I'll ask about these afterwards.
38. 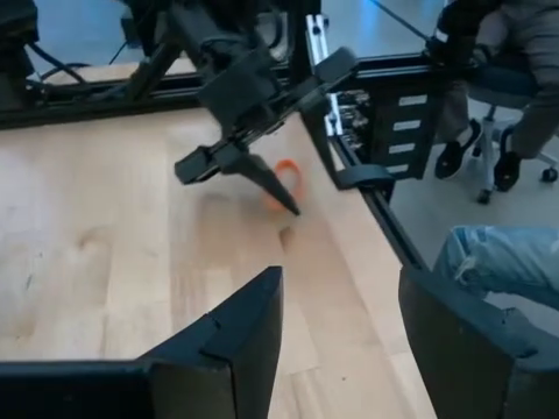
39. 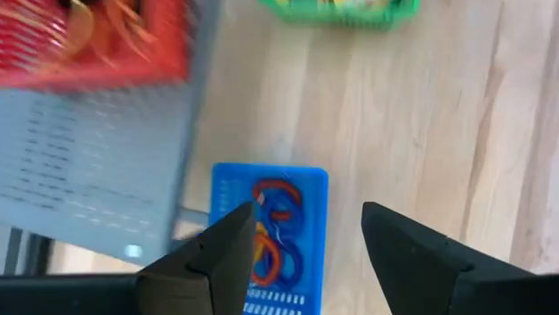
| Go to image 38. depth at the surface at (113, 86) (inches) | 20.2 |
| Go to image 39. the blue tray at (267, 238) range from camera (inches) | 12.3 |
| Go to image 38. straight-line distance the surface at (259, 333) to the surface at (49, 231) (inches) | 13.4 |
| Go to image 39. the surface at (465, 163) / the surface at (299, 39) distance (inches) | 8.8 |
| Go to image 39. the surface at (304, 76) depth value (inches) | 12.9 |
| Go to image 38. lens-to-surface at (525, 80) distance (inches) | 49.6 |
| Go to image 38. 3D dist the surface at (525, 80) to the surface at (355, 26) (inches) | 88.8 |
